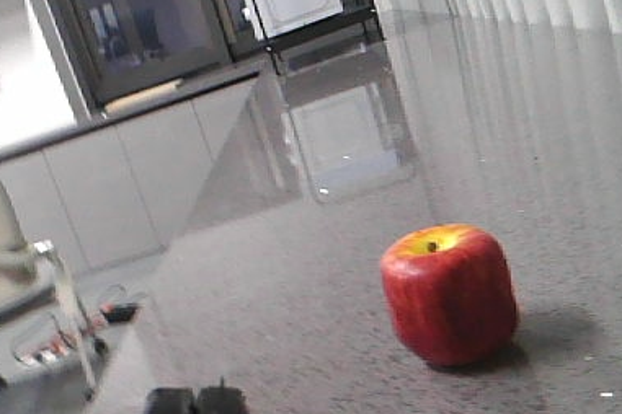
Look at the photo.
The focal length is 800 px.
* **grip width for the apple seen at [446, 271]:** 6 cm
